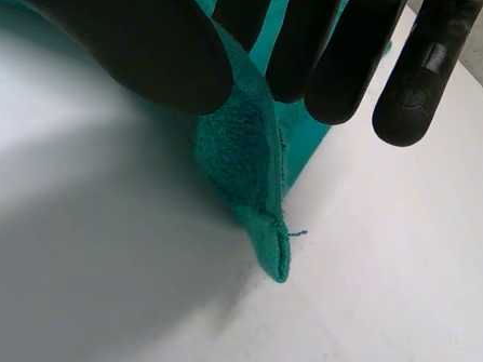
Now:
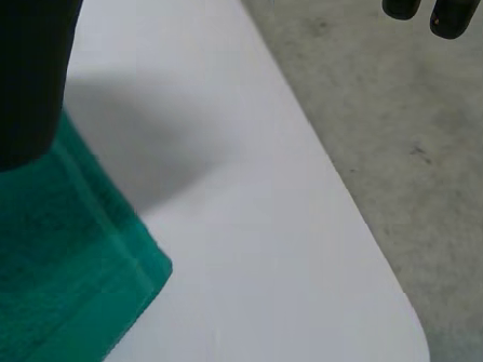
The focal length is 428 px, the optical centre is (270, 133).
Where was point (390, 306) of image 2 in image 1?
out of view
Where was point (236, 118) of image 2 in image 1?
[456, 123]
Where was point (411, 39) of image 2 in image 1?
out of view
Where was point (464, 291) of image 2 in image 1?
out of view
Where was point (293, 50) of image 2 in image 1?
[481, 55]
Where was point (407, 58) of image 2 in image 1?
out of view
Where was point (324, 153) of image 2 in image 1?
out of view
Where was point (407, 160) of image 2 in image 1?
out of view
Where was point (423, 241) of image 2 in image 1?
out of view
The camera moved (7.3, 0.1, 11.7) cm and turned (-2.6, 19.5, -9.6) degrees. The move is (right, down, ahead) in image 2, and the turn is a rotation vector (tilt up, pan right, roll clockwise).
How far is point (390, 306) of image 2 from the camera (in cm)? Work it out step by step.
Same point in image 1: out of view, so can't triangulate
Depth ≈ 50.9 cm
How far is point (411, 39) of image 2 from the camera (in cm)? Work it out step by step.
Same point in image 1: out of view, so can't triangulate
Depth ≈ 51.6 cm
